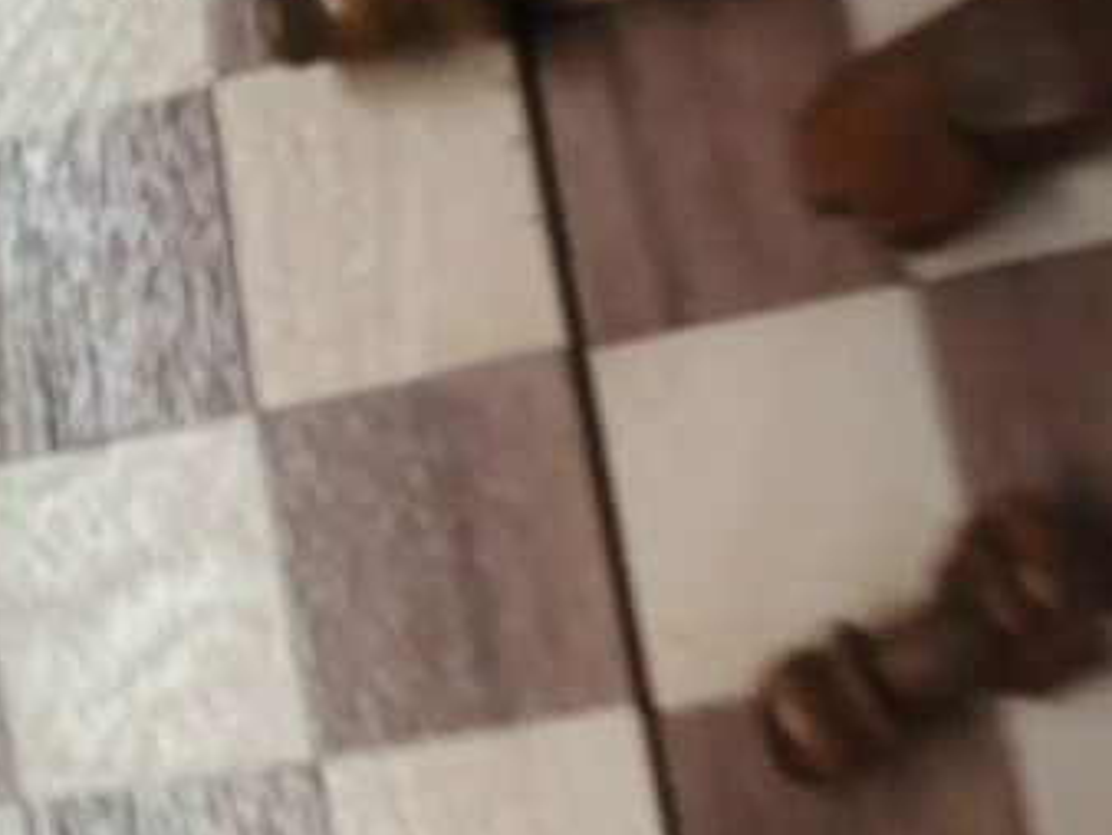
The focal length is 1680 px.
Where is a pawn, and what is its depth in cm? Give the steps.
Location: (1008, 626)
Edges: (756, 711), (1089, 569)
Span in the image = sqrt((1089 - 756)^2 + (711 - 569)^2) = 362 px
Physical span: about 2.8 cm
Distance from the camera = focal length * physical span / span in the image = 1680 * 2.8 / 362 = 13.0 cm
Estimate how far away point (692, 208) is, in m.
0.14
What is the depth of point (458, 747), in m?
0.14
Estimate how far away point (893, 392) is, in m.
0.14
